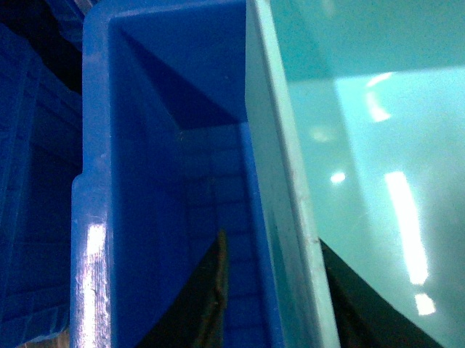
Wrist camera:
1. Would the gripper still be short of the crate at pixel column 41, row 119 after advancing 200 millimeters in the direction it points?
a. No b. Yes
b
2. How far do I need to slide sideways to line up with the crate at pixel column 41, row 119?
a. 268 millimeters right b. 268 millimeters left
b
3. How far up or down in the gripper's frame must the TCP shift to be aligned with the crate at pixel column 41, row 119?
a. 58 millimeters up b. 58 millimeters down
b
